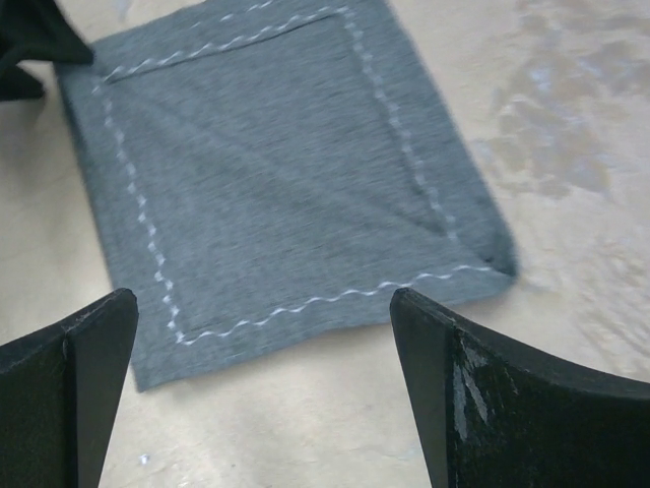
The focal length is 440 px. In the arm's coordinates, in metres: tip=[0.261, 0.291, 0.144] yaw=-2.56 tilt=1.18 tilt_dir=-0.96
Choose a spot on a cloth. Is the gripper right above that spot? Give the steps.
Cloth: pixel (290, 200)
Where the gripper would land: (281, 332)
Error right in the picture ~ 0.007 m
Error up in the picture ~ 0.085 m
Picture right, in the arm's axes = (cos(yaw), sin(yaw)) = (cos(-2.56), sin(-2.56)) = (-0.836, -0.549)
Picture up, in the arm's axes = (-sin(yaw), cos(yaw)) = (0.549, -0.836)
Move = error right * picture right + error up * picture up = 0.007 * (-0.836, -0.549) + 0.085 * (0.549, -0.836) = (0.041, -0.075) m
Goal = tip + move = (0.261, 0.291) + (0.041, -0.075) = (0.302, 0.216) m
Length of the move = sqrt(0.041**2 + (-0.075)**2) = 0.085 m
Lined up (within 0.02 m)? 0.085 >= 0.02, so no
